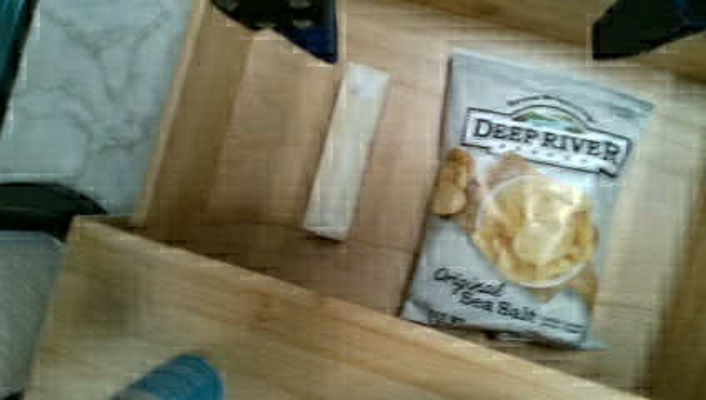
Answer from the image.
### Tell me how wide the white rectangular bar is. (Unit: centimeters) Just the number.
2.9

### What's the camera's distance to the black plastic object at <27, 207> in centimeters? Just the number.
36.4

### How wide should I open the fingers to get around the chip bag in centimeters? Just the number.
11.1

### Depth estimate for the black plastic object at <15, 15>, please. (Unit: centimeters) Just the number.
43.4

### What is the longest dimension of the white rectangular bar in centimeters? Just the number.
11.6

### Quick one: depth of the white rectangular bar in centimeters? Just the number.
34.4

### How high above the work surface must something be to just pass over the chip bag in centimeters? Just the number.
7.2

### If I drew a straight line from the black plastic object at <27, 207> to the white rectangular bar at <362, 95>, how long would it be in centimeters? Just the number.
24.9

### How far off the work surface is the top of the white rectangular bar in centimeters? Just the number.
6.0

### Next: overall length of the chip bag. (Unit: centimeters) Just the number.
17.4

